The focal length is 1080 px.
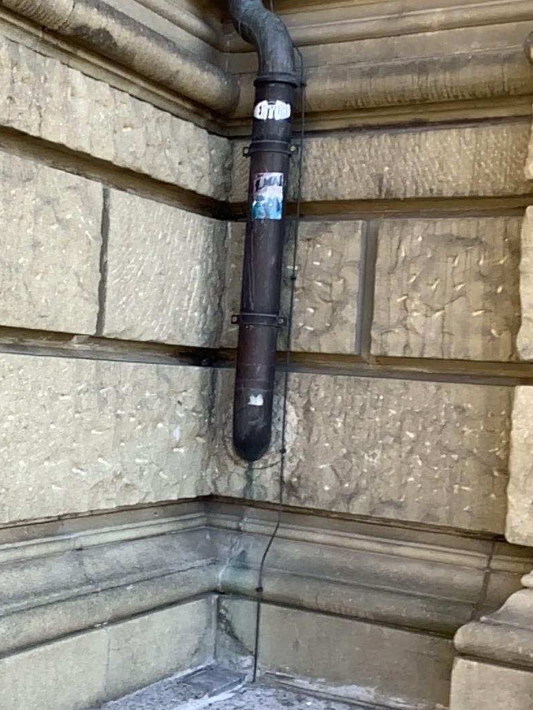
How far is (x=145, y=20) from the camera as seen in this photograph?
3.31 m

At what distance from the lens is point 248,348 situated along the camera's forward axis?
11.8 ft

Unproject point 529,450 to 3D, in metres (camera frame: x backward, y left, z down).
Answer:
(-3.04, -0.73, 0.27)

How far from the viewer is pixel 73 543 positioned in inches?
122

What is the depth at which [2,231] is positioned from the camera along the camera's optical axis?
2.71m

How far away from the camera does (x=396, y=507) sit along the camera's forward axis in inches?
135

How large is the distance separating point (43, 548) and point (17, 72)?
128 centimetres

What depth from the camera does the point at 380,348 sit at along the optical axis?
347 cm

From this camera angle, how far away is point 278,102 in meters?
3.68

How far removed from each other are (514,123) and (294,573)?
157 centimetres

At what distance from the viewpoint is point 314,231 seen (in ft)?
11.8

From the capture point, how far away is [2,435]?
2782mm

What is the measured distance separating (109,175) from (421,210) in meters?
0.99

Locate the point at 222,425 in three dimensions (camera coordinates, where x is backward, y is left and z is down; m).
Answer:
(-3.69, 0.15, 0.24)

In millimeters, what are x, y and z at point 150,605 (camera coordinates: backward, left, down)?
(-3267, 350, 754)
